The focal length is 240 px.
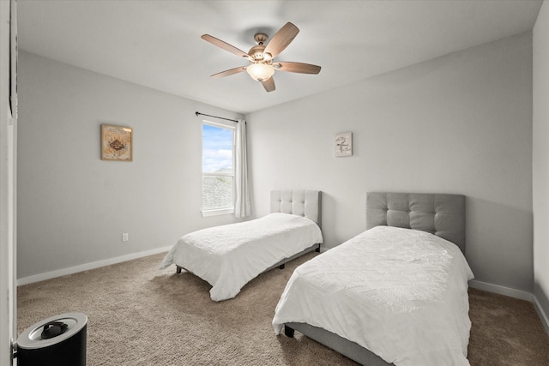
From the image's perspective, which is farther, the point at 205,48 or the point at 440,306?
the point at 205,48

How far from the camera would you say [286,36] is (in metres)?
1.95

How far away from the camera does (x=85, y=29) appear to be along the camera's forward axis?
2.32m

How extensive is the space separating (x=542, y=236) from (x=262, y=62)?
286cm

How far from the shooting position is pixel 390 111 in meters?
3.21

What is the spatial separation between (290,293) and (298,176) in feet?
8.54

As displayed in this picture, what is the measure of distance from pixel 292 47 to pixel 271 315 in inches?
105

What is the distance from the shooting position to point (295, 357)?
167cm

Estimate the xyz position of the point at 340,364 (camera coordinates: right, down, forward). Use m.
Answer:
(0.43, 1.19, 1.60)

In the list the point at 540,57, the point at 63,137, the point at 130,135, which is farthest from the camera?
the point at 130,135

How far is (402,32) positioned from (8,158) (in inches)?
116

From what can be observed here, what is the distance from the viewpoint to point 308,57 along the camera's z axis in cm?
280

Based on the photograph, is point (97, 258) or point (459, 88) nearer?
point (459, 88)

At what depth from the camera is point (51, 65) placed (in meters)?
2.89

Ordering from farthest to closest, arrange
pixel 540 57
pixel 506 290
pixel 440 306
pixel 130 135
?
pixel 130 135 → pixel 506 290 → pixel 540 57 → pixel 440 306

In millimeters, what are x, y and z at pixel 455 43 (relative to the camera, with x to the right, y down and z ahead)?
(1889, -1463, 2551)

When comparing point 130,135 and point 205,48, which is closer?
point 205,48

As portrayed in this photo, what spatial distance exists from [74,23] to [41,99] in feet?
3.84

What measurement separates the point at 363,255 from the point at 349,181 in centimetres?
160

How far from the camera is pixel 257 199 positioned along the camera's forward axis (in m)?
4.94

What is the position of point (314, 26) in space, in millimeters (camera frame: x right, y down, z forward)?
(371, -1459, 2266)

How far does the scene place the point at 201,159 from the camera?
445 centimetres

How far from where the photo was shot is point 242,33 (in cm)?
238
